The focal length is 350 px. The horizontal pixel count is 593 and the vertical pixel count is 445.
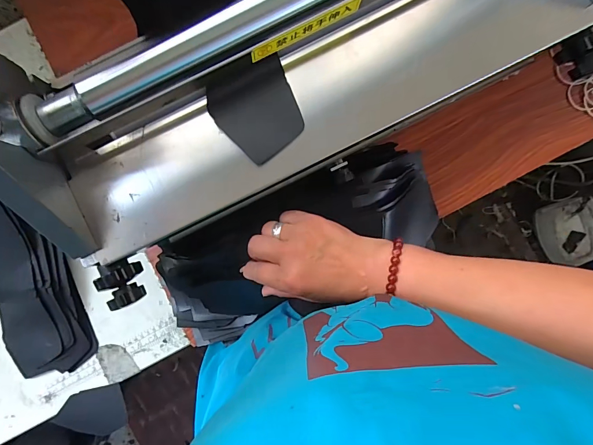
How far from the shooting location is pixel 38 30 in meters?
0.493

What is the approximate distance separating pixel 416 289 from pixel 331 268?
0.240ft

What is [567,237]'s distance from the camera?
121.3 cm

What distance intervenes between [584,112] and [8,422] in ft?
3.078

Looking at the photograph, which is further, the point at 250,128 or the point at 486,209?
the point at 486,209

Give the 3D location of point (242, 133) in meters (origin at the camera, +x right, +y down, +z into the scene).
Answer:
(-0.049, -0.079, 0.312)

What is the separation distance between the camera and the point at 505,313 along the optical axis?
283 mm

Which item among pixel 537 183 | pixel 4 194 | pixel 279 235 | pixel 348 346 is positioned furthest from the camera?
pixel 537 183

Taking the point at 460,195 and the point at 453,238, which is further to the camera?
the point at 453,238

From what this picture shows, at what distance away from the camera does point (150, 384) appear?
117.7cm

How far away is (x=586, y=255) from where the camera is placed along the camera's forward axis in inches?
46.95

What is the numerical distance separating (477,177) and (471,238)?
0.755m

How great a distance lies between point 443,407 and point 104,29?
1.993 ft

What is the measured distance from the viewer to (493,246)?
3.994ft

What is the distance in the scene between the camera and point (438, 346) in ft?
0.698

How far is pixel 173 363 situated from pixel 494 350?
3.838 ft

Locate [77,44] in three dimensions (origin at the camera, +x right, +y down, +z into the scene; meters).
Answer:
(-0.325, -0.263, 0.500)

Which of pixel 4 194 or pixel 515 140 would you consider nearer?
pixel 4 194

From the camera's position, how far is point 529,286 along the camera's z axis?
0.907 ft

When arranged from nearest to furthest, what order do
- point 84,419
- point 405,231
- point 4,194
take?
point 4,194
point 405,231
point 84,419

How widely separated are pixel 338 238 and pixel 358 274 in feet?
0.123

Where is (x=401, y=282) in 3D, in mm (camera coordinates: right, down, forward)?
(90, 52, 316)

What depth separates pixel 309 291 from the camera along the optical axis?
32.0 cm
